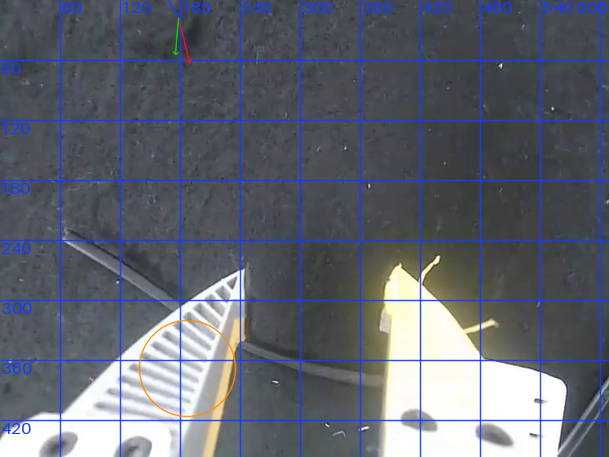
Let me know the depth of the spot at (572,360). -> About 17.4 centimeters.
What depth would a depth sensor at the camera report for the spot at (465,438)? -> About 7.1 centimeters.
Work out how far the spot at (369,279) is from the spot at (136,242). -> About 8.8 centimeters.
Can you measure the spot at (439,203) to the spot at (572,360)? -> About 8.3 centimeters.
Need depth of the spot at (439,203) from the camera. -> About 17.3 centimeters.
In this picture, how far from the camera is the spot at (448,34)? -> About 18.1 centimeters.
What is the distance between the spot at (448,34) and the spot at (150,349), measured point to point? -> About 16.7 centimeters.
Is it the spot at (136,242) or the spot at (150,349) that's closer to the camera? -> The spot at (150,349).
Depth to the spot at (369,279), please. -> About 16.6 centimeters.
